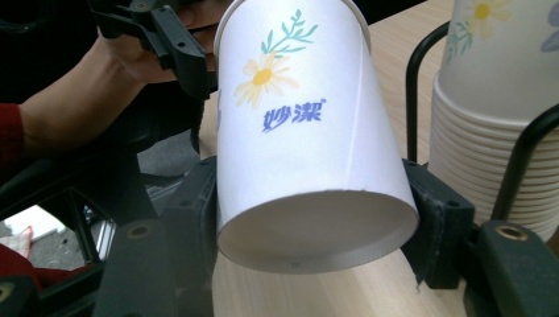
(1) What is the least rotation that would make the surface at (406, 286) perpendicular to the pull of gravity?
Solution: 0 deg
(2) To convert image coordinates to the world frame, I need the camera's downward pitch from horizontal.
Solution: 41 deg
